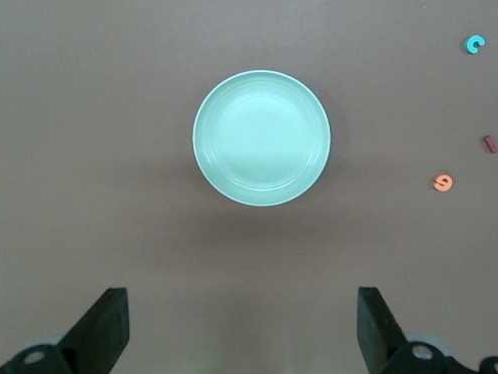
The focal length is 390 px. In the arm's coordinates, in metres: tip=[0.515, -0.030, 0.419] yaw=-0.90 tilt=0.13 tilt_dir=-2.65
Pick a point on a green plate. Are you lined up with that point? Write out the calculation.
Green plate: pixel (262, 128)
Going straight down, the gripper lands at: (267, 130)
Offset right in the image ≈ -0.010 m
Offset up in the image ≈ 0.002 m
Image right, in the arm's axes = (cos(yaw), sin(yaw)) = (cos(-0.90), sin(-0.90)) = (0.622, -0.783)
Image up, in the arm's axes = (-sin(yaw), cos(yaw)) = (0.783, 0.622)
Move = offset right * image right + offset up * image up = -0.010 * (0.622, -0.783) + 0.002 * (0.783, 0.622) = (-0.005, 0.009) m
Goal = tip + move = (0.515, -0.030) + (-0.005, 0.009) = (0.510, -0.021) m
Length of the move = sqrt((-0.005)^2 + 0.009^2) = 0.010 m
Lined up (within 0.02 m)? 0.010 < 0.02, so yes
